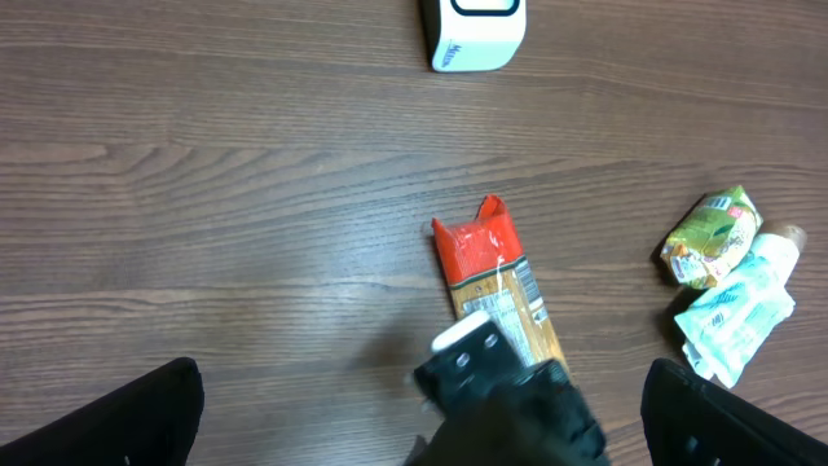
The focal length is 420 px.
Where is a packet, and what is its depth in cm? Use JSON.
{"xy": [487, 269], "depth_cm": 39.3}
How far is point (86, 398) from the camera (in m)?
0.321
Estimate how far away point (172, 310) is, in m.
0.346
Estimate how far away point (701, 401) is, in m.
0.073
